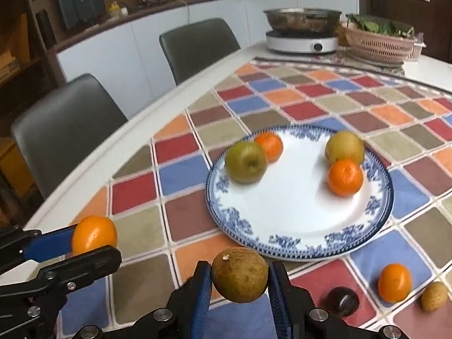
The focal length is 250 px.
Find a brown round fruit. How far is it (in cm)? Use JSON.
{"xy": [240, 274], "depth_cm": 9.9}
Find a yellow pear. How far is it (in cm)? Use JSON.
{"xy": [344, 148], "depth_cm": 25.9}
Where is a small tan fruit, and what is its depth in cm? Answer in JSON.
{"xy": [434, 297], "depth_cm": 14.8}
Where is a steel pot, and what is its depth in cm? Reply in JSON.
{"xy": [303, 29], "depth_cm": 60.2}
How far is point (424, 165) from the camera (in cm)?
27.8
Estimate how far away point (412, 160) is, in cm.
28.7
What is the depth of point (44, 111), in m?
0.58
